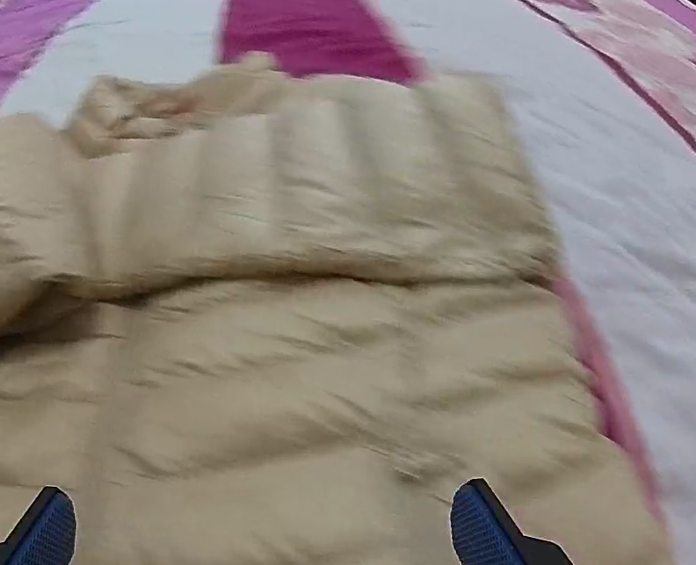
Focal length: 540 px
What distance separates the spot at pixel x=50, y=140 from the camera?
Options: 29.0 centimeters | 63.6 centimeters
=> 29.0 centimeters
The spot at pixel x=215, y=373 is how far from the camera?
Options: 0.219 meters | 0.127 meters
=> 0.219 meters
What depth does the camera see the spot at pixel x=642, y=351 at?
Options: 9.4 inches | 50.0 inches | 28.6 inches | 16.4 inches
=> 9.4 inches
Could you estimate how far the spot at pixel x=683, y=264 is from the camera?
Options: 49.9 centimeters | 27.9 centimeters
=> 27.9 centimeters
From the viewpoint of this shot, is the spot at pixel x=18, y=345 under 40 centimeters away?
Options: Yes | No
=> Yes
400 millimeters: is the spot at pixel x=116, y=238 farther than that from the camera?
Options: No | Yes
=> No
